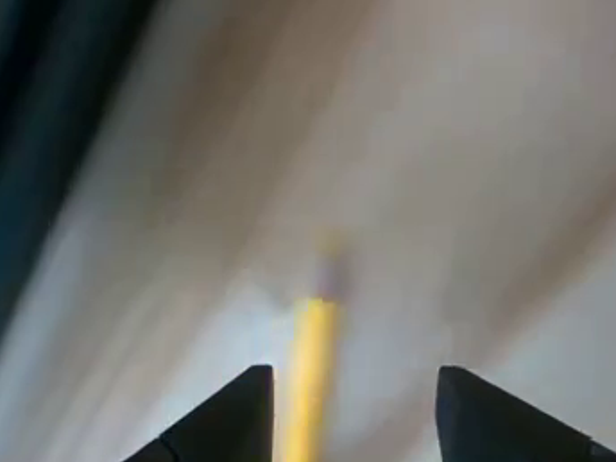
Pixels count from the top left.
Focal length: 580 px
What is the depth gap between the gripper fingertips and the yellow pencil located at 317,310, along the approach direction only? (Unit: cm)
That'd be 1.9 cm.
